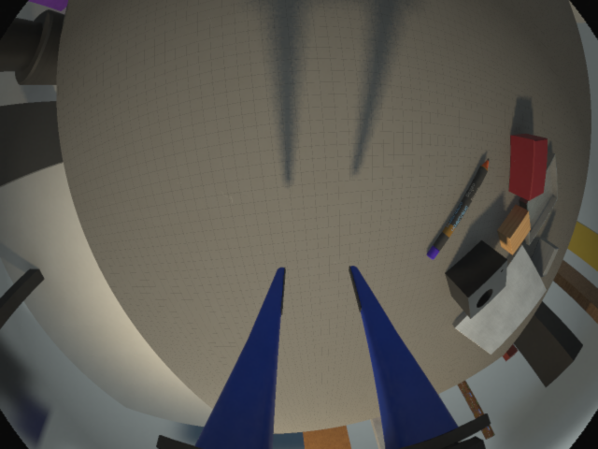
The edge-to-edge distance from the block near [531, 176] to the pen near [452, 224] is 5 cm.
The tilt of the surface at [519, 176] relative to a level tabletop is 90 deg.
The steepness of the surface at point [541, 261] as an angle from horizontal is 90 deg.
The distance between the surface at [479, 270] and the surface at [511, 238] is 7 cm.
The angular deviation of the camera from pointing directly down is 25 deg.
